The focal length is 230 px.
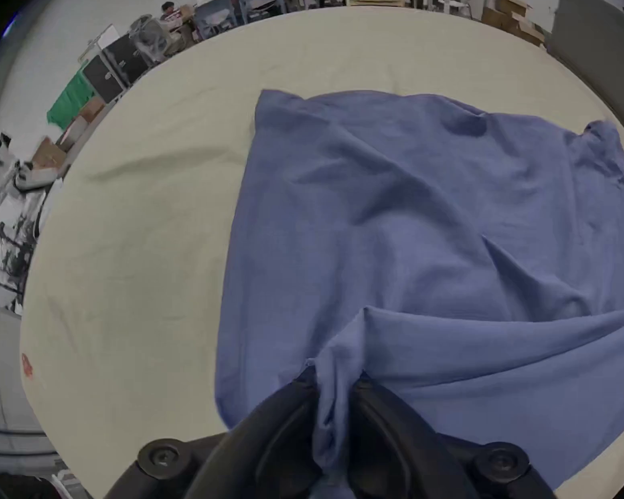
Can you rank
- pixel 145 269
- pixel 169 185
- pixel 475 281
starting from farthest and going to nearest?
pixel 169 185, pixel 145 269, pixel 475 281

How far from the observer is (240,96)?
10.18 inches

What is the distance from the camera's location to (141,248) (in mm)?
181

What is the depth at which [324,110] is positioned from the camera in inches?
9.25

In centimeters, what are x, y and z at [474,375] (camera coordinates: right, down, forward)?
(10.9, 8.4, 11.1)

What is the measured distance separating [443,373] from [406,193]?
0.464ft

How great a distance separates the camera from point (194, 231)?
0.172m

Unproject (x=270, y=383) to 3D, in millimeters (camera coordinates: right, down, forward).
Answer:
(-30, 91, 137)

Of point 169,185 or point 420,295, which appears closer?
point 420,295

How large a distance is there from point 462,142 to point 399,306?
0.205 m

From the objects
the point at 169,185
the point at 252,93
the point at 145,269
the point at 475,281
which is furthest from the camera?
the point at 252,93

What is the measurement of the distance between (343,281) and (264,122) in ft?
0.683

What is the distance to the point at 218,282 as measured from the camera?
0.149m

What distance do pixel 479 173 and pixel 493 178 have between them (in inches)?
0.66

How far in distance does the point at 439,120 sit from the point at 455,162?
0.233 ft

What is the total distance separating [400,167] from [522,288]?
0.481 feet

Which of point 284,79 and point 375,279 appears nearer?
point 375,279

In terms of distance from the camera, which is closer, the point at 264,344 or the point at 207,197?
the point at 264,344

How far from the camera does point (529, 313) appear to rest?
120 mm

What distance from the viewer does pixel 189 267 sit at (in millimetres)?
159

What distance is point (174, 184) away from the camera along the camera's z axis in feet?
0.672

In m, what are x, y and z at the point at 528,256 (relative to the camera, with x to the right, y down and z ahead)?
(0.186, 0.001, 0.137)

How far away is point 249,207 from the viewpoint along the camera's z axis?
18.3cm
